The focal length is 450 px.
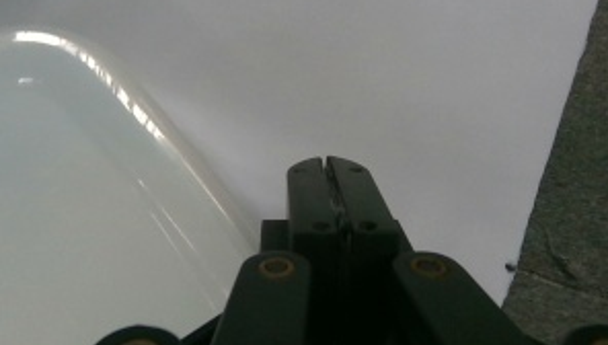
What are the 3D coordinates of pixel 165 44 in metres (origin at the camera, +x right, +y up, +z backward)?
(-0.054, 0.050, -0.172)

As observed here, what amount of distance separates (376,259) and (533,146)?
4.48 inches

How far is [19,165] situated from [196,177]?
0.228ft

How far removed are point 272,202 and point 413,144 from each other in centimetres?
5.6

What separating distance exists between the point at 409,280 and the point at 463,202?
10.2cm

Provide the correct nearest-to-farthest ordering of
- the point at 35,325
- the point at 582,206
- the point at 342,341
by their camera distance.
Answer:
the point at 342,341 < the point at 35,325 < the point at 582,206

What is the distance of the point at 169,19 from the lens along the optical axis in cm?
17.3

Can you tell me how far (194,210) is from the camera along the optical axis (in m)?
0.165

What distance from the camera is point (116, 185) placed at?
16.6 centimetres

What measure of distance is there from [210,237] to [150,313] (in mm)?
35

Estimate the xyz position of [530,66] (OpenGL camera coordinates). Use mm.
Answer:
(85, 40, -169)

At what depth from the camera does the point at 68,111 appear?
0.556 feet

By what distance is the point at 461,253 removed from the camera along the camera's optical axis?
0.162 m

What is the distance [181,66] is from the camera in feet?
0.560

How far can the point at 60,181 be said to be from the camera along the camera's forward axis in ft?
0.545

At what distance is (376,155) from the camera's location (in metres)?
0.166

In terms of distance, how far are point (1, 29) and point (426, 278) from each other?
190 mm

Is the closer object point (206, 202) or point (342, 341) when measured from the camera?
point (342, 341)

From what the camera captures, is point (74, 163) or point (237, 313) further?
point (74, 163)

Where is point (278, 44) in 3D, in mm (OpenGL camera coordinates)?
(-10, 49, -171)

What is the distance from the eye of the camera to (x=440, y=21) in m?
0.172

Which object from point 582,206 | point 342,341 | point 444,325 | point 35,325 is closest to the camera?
point 444,325

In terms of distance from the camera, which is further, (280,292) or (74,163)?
(74,163)
